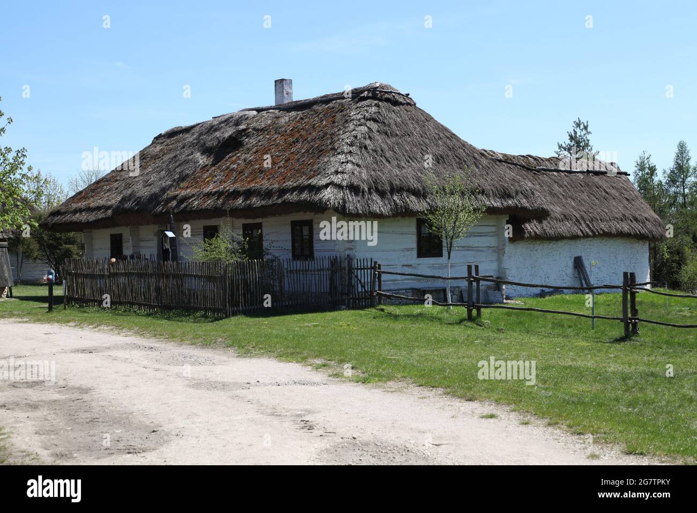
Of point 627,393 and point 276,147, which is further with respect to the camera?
point 276,147

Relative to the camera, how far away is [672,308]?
62.0ft

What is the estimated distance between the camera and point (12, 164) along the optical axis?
2597cm

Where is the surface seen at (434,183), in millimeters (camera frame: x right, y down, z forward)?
(2324, -1989, 18719)

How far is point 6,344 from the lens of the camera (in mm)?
12734

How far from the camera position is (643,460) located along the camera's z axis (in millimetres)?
5438

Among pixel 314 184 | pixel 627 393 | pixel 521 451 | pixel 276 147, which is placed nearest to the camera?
pixel 521 451

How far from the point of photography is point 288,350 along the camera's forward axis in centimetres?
1122

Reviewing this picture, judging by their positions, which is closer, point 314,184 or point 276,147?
point 314,184

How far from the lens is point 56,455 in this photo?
5547mm

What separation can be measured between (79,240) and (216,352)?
26852mm

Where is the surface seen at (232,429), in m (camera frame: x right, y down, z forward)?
(-1.06, 1.58, 6.32)

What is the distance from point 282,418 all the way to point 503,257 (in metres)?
16.2

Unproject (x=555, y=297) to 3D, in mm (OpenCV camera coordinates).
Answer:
(6749, 1318, 22438)

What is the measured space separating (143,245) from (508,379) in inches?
774

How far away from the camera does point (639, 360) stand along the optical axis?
10.5 m

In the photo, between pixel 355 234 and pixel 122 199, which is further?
pixel 122 199

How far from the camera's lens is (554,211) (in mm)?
24188

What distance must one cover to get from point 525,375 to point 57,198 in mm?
48461

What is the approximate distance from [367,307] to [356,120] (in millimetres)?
5884

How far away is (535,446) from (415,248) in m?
14.2

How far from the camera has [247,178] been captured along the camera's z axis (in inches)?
798

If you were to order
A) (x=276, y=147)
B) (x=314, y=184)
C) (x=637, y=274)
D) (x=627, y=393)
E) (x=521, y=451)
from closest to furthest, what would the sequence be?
(x=521, y=451)
(x=627, y=393)
(x=314, y=184)
(x=276, y=147)
(x=637, y=274)
